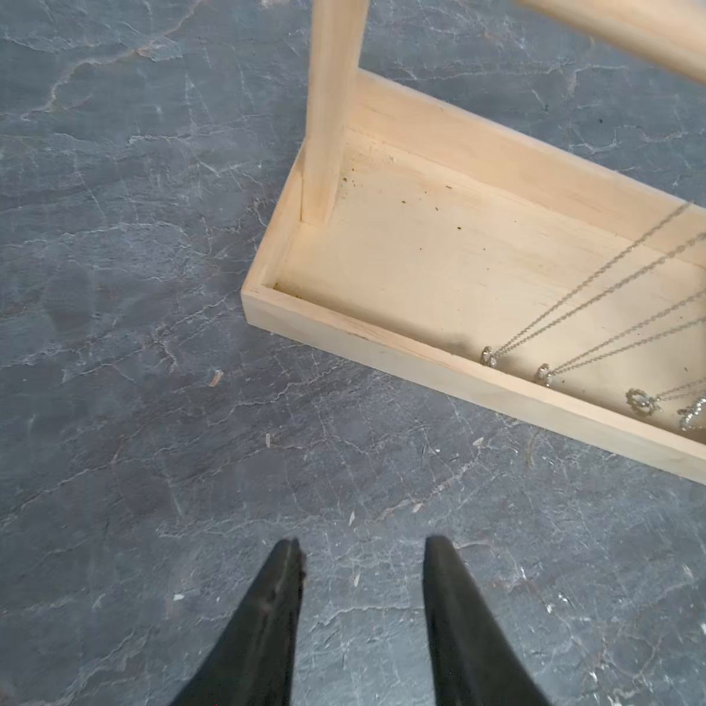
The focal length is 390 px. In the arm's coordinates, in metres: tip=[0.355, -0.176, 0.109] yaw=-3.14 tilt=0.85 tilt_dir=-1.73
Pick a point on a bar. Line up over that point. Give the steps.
Bar: at (689, 55)
Where the gripper would land: (316, 536)
Error right in the picture ≈ 0.085 m
Error up in the picture ≈ 0.121 m
Picture right, in the arm's axes = (cos(yaw), sin(yaw)) = (cos(-3.14), sin(-3.14)) = (-1.000, -0.002)
Picture up, in the arm's axes = (-sin(yaw), cos(yaw)) = (0.002, -1.000)
Move = error right · picture right + error up · picture up = 0.085 · (-1.000, -0.002) + 0.121 · (0.002, -1.000) = (-0.085, -0.121) m
Goal = tip + move = (0.355, -0.176) + (-0.085, -0.121) = (0.270, -0.297) m
Distance to move = √((-0.085)² + (-0.121)²) = 0.148 m
Lined up before the move (within 0.02 m)? 0.148 ≥ 0.02, so no
